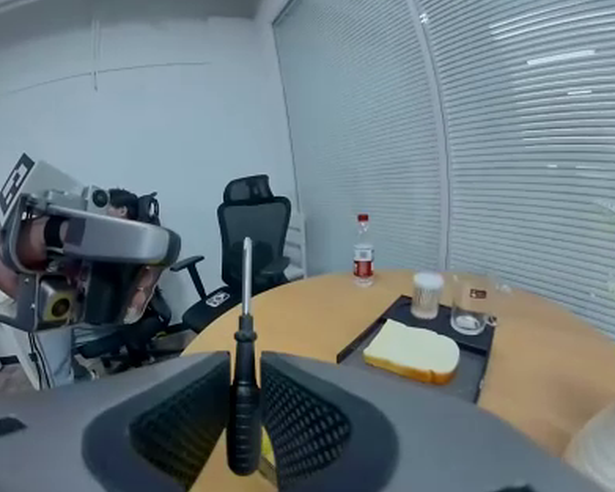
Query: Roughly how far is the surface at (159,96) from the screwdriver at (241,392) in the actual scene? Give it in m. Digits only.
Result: 1.96
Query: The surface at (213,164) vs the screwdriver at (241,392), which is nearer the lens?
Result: screwdriver at (241,392)
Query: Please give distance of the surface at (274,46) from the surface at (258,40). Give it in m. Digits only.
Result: 0.29
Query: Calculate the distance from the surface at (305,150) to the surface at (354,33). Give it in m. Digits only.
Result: 0.79
